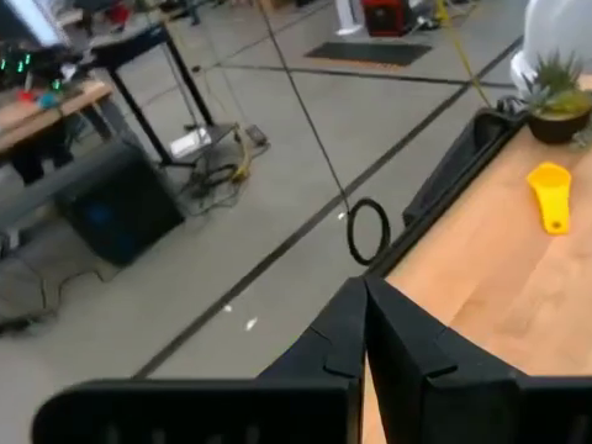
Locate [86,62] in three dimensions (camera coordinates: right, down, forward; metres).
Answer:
(-1.316, -1.011, 2.651)

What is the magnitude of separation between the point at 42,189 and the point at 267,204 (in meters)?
1.24

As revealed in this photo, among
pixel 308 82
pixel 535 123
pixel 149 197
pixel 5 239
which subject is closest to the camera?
pixel 535 123

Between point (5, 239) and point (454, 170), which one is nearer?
point (454, 170)

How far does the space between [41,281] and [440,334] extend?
122.90 inches

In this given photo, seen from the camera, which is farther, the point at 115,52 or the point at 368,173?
the point at 115,52

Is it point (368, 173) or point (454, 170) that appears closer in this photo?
point (454, 170)

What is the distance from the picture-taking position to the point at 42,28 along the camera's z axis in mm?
2693

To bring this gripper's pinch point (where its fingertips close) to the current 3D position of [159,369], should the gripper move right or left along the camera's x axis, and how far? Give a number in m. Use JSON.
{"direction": "left", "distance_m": 0.615}

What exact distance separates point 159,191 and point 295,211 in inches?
34.66

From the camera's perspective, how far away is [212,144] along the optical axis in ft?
10.75

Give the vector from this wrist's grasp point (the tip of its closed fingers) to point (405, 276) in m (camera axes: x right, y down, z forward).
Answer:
(0.130, 0.055, 0.430)

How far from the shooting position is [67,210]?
2.28 m

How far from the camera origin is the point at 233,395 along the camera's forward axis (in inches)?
1.38

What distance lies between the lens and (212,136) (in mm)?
3350

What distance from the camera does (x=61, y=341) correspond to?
2.21 metres

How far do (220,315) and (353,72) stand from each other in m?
2.60

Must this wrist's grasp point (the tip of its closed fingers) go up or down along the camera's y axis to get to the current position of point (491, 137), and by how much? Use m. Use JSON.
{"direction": "up", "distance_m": 0.176}

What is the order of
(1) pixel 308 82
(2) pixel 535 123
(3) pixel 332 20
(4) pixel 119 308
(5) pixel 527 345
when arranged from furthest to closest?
(3) pixel 332 20 > (1) pixel 308 82 > (4) pixel 119 308 > (2) pixel 535 123 > (5) pixel 527 345

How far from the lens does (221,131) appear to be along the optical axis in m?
3.41

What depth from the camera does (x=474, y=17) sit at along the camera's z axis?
11.997 ft

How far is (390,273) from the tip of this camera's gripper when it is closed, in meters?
0.46

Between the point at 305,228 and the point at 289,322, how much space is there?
2.008 ft

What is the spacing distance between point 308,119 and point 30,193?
1914mm

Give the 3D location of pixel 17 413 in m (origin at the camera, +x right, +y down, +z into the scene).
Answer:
(-1.252, 0.869, 1.904)

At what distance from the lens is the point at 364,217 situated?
2089 millimetres

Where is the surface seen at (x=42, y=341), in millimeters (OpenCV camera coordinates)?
(-1359, 643, 2260)
